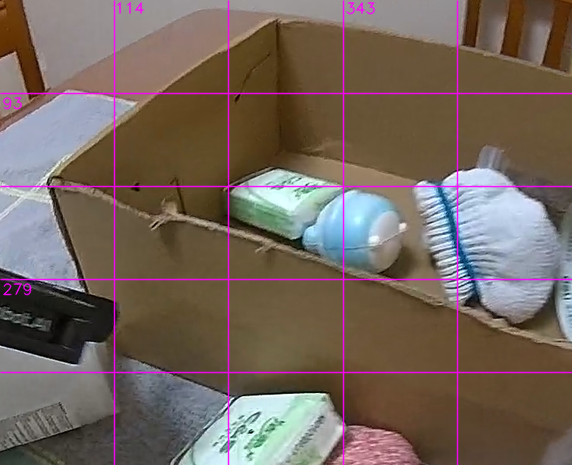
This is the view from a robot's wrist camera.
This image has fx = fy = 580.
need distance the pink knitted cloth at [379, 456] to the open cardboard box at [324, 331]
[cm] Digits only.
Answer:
5
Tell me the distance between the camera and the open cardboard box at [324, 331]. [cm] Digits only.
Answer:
20
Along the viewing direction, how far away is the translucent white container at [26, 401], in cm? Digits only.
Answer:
23
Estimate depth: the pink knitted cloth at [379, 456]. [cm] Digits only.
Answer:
20
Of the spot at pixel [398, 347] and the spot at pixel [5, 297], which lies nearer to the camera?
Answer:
spot at pixel [5, 297]
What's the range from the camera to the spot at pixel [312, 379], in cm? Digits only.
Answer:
22
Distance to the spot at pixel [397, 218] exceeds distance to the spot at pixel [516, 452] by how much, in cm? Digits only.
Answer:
12
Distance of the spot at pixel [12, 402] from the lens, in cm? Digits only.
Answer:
23
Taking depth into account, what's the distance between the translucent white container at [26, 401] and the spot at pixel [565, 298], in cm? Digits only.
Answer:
28
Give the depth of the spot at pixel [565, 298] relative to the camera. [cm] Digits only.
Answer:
30
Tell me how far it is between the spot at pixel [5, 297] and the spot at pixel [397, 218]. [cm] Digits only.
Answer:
21
